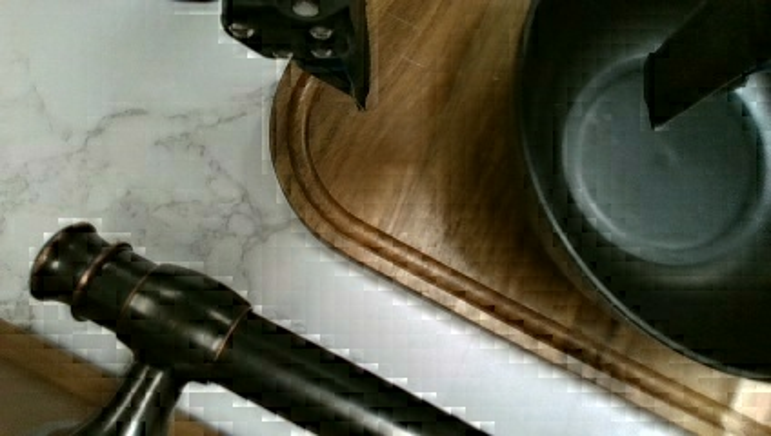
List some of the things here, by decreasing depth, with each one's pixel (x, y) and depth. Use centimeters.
1. black bowl: [670, 227], 23.5 cm
2. wooden cutting board: [422, 188], 23.3 cm
3. wooden cutting board: [44, 384], 20.0 cm
4. dark bronze faucet: [180, 326], 14.7 cm

